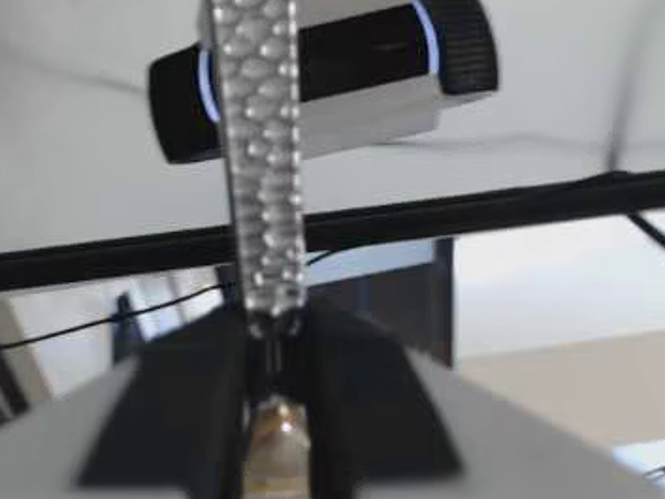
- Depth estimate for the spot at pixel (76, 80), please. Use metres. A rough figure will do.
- 0.85 metres.
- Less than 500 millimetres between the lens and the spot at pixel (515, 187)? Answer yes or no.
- No.
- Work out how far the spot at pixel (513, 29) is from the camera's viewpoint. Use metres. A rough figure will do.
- 0.88 metres.
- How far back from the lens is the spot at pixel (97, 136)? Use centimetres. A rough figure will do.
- 85 centimetres.
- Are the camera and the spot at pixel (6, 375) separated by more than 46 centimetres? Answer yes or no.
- Yes.
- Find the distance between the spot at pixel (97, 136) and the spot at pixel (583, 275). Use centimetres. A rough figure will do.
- 212 centimetres.
